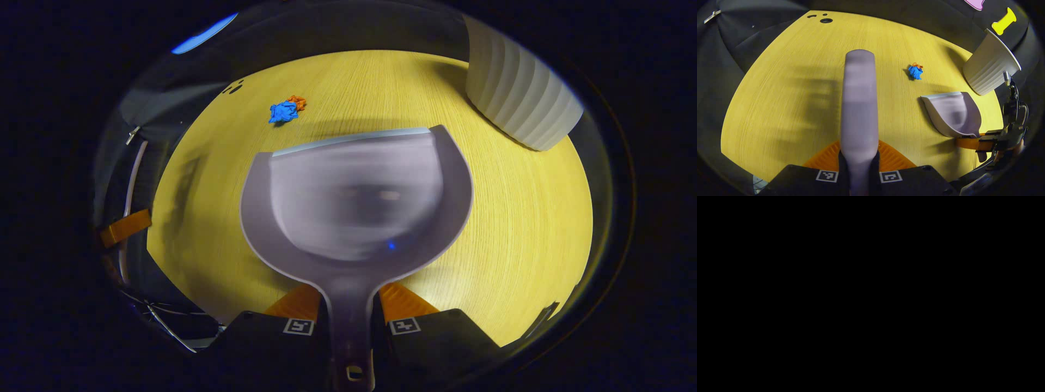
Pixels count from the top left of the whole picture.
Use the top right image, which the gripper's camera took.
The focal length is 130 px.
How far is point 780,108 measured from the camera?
0.20 m

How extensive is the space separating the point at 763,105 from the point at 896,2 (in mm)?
580

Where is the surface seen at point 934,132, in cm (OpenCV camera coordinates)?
(14.7, 9.4, 24.8)

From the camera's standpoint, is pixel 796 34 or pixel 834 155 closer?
pixel 834 155

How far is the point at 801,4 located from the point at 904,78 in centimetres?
56.8

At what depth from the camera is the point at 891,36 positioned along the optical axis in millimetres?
392

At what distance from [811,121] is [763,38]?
0.48 meters

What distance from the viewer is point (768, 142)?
157 mm

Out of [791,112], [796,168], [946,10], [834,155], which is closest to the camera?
[796,168]

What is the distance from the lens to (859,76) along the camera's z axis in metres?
0.12

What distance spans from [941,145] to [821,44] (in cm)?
43.4

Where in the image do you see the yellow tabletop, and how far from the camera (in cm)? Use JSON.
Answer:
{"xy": [784, 98], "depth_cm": 20.7}

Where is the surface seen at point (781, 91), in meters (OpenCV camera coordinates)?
(-0.186, -0.009, 0.211)

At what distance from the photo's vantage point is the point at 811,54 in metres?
0.28

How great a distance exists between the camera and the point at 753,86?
0.19 metres

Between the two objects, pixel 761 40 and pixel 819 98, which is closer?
pixel 819 98

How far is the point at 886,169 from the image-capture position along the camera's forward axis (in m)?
0.09

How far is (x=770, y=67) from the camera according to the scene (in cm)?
22.6
